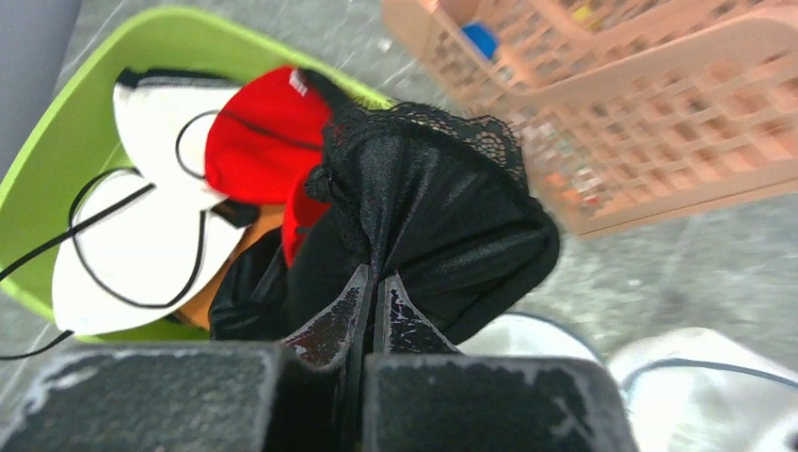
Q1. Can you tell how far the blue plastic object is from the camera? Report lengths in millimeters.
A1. 426 millimeters

